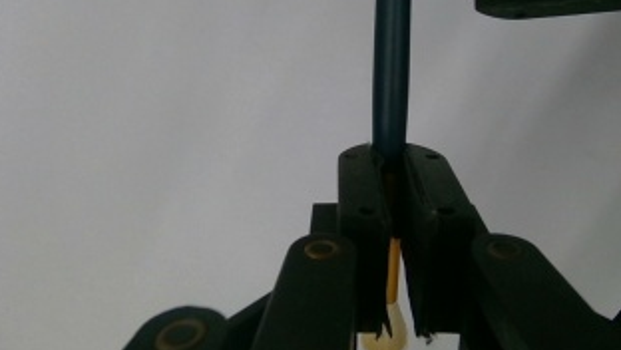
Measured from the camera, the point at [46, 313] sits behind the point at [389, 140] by eleven inches.
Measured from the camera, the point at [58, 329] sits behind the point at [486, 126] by four inches.
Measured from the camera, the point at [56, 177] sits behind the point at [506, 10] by nine inches.
